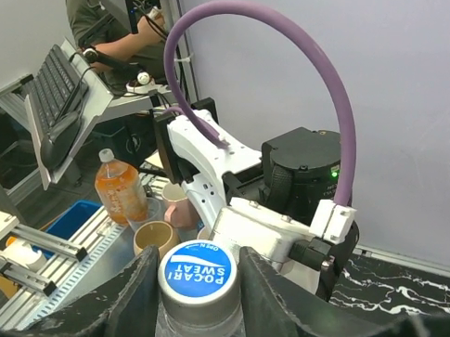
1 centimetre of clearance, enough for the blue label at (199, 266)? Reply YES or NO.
NO.

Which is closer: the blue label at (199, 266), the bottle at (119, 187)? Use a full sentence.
When the blue label at (199, 266) and the bottle at (119, 187) are compared by distance to the camera, the closer is the blue label.

